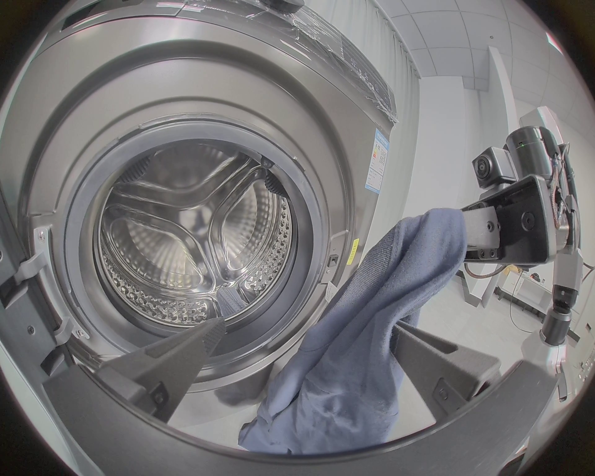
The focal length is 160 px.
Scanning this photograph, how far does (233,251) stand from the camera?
0.468m

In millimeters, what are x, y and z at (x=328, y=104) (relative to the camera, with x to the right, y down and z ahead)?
(39, -163, 160)

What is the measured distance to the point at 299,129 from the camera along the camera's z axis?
16.1 cm

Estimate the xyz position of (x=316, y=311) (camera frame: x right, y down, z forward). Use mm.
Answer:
(41, 149, 307)

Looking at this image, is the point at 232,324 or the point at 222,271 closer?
the point at 232,324

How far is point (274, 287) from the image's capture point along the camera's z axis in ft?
1.017

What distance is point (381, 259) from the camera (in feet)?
0.320

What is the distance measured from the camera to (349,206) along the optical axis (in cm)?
25.4

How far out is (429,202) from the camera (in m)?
1.743

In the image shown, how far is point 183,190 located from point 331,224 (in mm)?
350

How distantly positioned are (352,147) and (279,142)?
11.9 cm

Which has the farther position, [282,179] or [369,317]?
[282,179]

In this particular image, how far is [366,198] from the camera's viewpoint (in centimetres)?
27.4

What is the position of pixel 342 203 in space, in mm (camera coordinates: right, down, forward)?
(71, -53, 243)

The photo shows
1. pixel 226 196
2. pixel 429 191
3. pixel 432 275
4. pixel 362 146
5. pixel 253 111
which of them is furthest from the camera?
pixel 429 191

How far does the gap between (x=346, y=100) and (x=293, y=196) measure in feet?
0.506

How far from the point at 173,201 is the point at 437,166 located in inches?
104.22

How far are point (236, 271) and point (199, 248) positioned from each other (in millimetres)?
148

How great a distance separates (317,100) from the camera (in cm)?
15.1

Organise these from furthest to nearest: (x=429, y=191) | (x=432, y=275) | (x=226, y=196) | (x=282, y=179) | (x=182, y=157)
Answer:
(x=429, y=191), (x=226, y=196), (x=182, y=157), (x=282, y=179), (x=432, y=275)

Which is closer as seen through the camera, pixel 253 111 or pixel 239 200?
pixel 253 111

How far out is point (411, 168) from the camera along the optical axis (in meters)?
1.763

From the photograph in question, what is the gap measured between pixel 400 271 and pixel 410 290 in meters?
0.014
